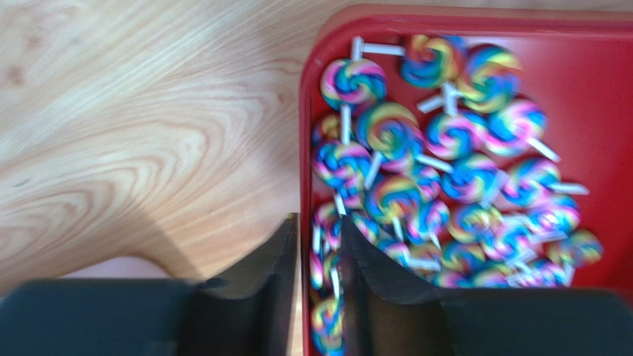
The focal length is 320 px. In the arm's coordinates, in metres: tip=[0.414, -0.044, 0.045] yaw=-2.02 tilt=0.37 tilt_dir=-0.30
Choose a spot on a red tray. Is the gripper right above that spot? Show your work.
Red tray: pixel (572, 46)
Where the gripper would land: (321, 207)
Gap right in the image ≈ 0.100 m
Gap up in the image ≈ 0.075 m
Image right, in the arm's axes = (cos(yaw), sin(yaw)) = (cos(-2.02), sin(-2.02)) = (-0.434, -0.901)
Image up, in the arm's axes = (-sin(yaw), cos(yaw)) = (0.901, -0.434)
Move = gap right × image right + gap up × image up = 0.100 × (-0.434, -0.901) + 0.075 × (0.901, -0.434) = (0.024, -0.123) m
Goal = tip + move = (0.414, -0.044) + (0.024, -0.123) = (0.438, -0.167) m
Length of the move = √(0.024² + (-0.123)²) = 0.125 m
Lined up (within 0.02 m)? 0.125 ≥ 0.02, so no
